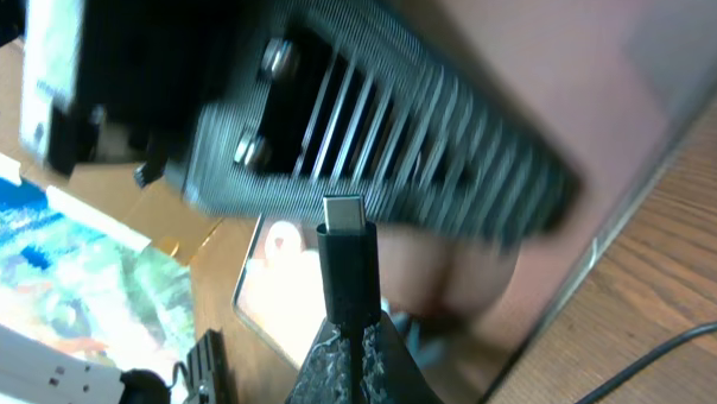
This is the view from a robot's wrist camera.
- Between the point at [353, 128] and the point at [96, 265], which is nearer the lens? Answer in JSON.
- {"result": "point at [353, 128]"}
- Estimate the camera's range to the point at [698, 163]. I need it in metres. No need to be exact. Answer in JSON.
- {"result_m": 0.30}
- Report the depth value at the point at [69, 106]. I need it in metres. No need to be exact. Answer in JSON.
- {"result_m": 0.08}
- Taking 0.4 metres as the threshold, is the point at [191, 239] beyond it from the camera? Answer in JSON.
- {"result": true}
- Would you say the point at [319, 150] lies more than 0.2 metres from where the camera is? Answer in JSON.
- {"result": false}
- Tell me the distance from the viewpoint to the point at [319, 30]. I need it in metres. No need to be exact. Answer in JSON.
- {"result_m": 0.08}
